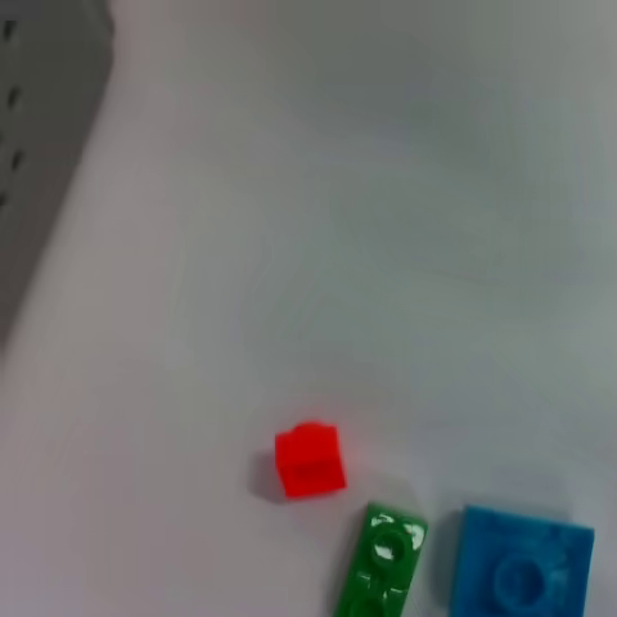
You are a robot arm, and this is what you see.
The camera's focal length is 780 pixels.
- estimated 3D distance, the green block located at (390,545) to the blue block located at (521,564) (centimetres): 3
